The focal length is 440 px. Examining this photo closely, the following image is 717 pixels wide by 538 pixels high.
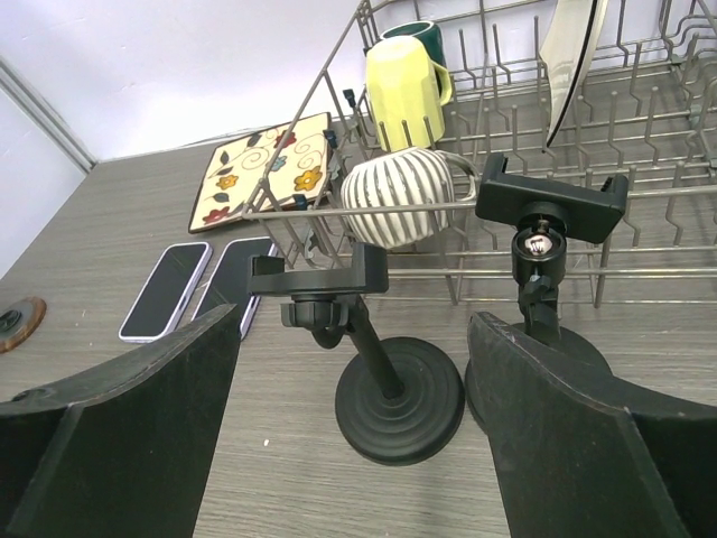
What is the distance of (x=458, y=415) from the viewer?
34.9cm

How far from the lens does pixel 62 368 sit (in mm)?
535

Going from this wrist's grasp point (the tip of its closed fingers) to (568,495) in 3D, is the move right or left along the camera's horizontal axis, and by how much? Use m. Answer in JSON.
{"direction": "right", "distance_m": 0.041}

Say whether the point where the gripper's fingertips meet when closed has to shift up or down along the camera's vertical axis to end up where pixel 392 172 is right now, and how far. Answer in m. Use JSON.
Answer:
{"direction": "up", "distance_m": 0.097}

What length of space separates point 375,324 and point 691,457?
0.388 m

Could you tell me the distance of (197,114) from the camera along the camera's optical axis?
0.812 metres

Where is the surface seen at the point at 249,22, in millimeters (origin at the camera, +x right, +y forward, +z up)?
(-170, 667, 376)

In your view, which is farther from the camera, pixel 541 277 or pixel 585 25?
pixel 585 25

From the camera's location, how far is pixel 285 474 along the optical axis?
0.369 meters

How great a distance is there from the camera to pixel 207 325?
12.2cm

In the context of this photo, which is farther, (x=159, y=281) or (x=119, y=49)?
(x=119, y=49)

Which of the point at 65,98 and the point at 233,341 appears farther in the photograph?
the point at 65,98

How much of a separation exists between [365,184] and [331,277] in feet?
0.573

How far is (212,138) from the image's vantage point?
0.835m

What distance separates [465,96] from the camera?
0.629 metres

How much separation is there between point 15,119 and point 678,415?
1.064 meters

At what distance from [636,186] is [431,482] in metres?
0.349

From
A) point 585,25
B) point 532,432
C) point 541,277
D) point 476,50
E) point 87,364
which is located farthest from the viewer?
point 476,50

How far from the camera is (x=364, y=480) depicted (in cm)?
34.7

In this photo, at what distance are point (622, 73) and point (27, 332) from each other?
86.1cm

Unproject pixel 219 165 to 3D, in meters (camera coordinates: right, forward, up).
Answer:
(-0.226, 0.702, 0.165)

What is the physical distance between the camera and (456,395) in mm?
354

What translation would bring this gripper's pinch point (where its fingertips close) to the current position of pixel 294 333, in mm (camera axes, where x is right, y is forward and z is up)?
(-67, 313, -50)

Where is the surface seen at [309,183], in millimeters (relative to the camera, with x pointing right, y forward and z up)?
(-69, 599, 116)

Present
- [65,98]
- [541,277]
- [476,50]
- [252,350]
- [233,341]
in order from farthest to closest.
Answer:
[65,98]
[476,50]
[252,350]
[541,277]
[233,341]

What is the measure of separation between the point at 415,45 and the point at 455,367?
1.094ft

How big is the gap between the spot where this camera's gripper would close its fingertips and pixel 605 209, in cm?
15.3
